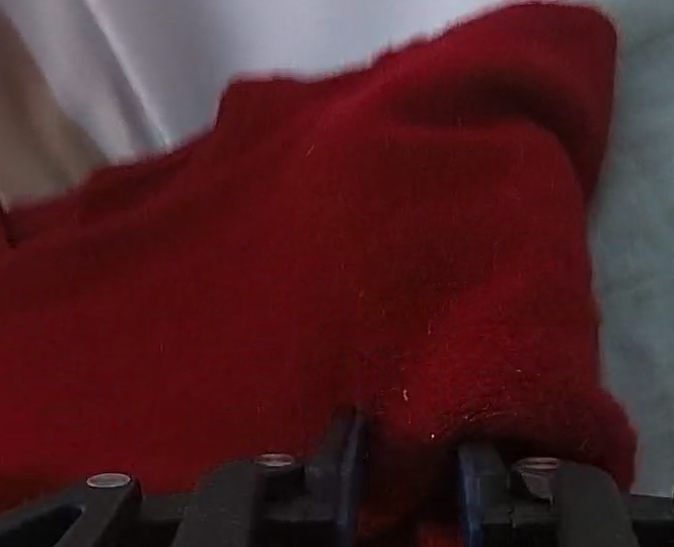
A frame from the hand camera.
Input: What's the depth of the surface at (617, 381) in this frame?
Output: Approx. 16.8 cm
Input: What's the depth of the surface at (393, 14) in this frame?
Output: Approx. 34.4 cm
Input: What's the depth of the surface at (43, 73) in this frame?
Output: Approx. 38.0 cm
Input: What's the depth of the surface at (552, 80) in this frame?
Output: Approx. 20.6 cm
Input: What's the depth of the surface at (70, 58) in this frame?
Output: Approx. 37.2 cm
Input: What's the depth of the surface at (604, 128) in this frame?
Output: Approx. 21.8 cm
